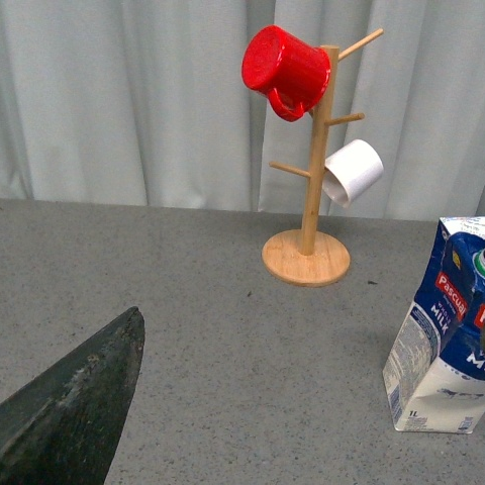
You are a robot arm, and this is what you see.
1. Which one's nearer, the Pascal whole milk carton or the red mug? Return JSON.
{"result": "Pascal whole milk carton"}
2. The red mug — how wide is it in reality, in mm? Return JSON.
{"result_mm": 92}
